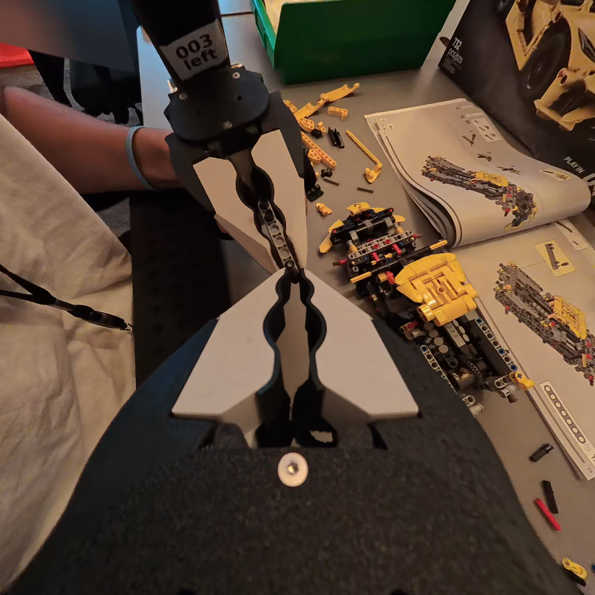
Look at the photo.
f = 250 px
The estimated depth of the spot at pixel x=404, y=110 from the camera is 0.419 meters.
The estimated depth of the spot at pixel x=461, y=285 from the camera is 0.231 meters.
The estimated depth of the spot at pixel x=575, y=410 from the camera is 0.254 meters.
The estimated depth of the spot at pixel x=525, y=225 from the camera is 0.312 meters.
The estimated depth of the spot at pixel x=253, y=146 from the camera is 0.171 meters.
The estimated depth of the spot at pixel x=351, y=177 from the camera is 0.363 meters.
